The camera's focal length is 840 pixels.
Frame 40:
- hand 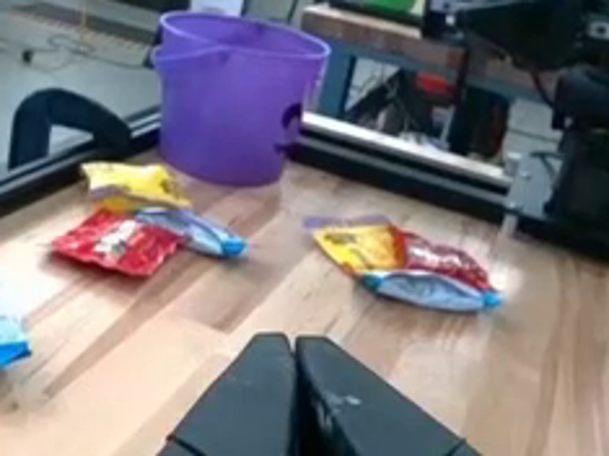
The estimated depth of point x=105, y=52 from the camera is 4470 millimetres.
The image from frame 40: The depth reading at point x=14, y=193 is 560 millimetres.
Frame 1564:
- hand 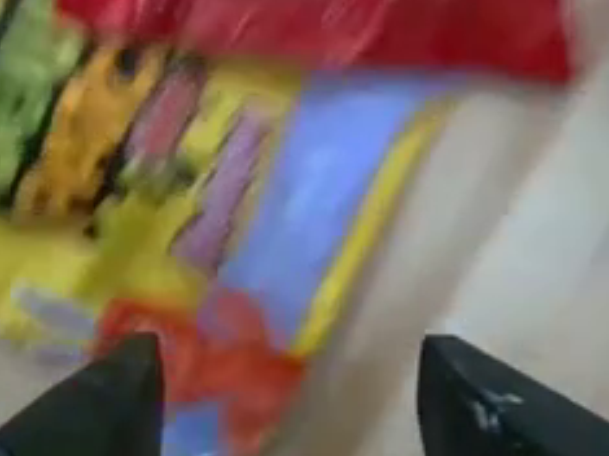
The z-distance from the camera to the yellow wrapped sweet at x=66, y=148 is 111 millimetres.
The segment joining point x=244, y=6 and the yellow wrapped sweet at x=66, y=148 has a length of 32 millimetres.
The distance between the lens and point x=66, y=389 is 83 millimetres.
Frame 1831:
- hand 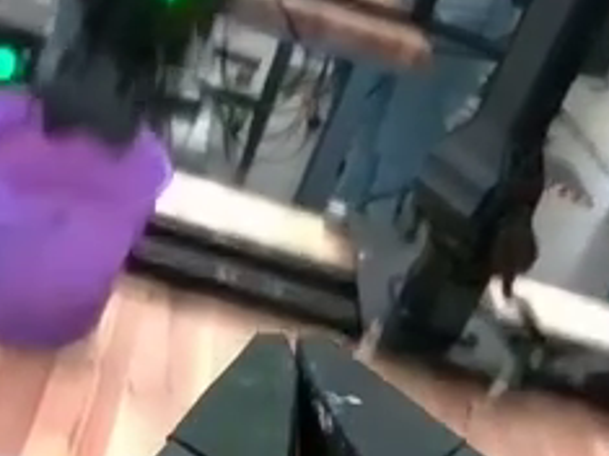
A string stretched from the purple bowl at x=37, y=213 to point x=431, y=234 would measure 303 millimetres.
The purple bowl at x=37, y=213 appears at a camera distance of 445 millimetres.
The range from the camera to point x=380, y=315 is 646 millimetres.
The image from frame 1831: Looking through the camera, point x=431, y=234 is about 633 millimetres away.
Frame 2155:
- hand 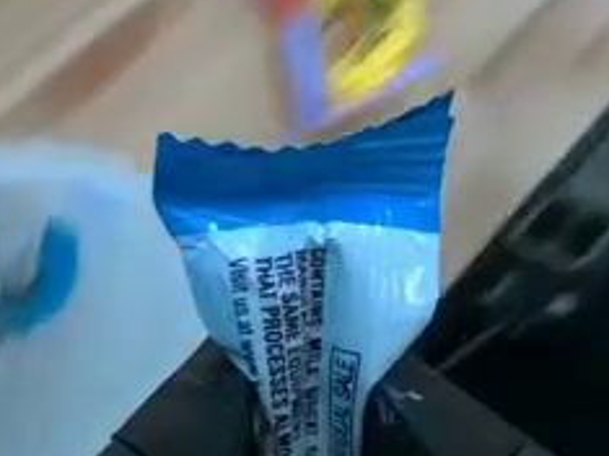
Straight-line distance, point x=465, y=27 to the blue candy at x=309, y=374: 361 millimetres.
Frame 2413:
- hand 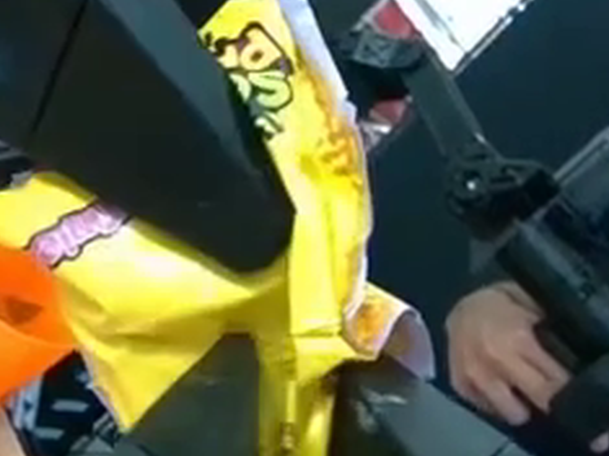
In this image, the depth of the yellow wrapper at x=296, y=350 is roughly 100 millimetres.
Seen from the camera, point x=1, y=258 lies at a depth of 622 millimetres.
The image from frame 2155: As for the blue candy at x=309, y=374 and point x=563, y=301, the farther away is point x=563, y=301.
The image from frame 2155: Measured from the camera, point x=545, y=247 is 456 millimetres away.
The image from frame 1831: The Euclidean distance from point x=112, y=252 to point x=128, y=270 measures 133 millimetres.
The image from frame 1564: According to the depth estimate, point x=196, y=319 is 116 millimetres from the camera.
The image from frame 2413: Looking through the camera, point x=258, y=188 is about 101 millimetres away.
